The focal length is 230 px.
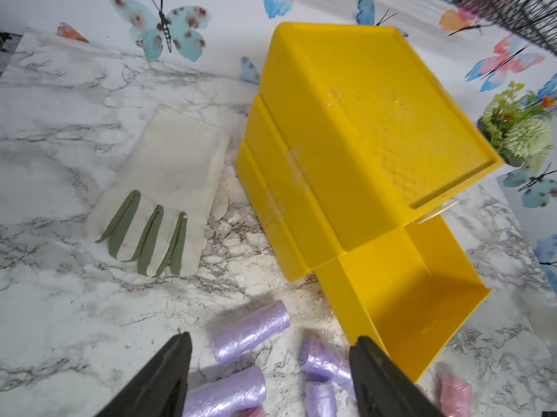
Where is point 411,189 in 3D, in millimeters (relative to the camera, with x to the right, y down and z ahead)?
(104, -14, 190)

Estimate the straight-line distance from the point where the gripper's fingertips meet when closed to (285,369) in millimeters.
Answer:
262

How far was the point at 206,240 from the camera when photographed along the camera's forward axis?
0.342m

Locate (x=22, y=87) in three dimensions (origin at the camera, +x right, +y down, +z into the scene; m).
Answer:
(-0.384, -0.170, 0.337)

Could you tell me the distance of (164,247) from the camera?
12.12 inches

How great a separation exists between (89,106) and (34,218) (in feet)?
0.602

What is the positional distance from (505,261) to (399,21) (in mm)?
541

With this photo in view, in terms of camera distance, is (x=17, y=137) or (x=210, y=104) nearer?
(x=17, y=137)

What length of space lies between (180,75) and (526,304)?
851 millimetres

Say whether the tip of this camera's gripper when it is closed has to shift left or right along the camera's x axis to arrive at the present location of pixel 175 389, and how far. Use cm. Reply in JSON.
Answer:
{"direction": "left", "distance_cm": 3.3}

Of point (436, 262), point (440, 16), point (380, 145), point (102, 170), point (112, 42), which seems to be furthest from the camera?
point (440, 16)

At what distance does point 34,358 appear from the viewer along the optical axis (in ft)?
0.756

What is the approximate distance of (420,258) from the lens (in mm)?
390

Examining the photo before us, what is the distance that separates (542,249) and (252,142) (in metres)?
0.819

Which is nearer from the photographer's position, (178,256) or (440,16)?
(178,256)

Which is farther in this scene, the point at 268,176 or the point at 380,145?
the point at 268,176

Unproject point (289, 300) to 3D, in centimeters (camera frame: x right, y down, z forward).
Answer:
(1.5, 12.9, 34.8)

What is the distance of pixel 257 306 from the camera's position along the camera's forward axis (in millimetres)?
329

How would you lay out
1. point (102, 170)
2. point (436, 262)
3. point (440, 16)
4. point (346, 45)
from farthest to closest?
point (440, 16)
point (436, 262)
point (102, 170)
point (346, 45)

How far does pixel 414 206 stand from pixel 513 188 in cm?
78.3

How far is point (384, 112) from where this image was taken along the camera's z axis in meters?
0.222

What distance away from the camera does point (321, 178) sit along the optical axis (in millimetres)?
218

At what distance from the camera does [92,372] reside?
24.2 cm

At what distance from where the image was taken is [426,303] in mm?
353

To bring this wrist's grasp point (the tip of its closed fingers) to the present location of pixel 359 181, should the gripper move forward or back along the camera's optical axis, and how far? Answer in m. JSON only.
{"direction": "forward", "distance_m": 0.091}

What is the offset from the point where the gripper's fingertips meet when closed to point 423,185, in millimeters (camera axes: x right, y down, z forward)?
(122, -70, 103)

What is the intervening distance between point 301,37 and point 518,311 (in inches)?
26.02
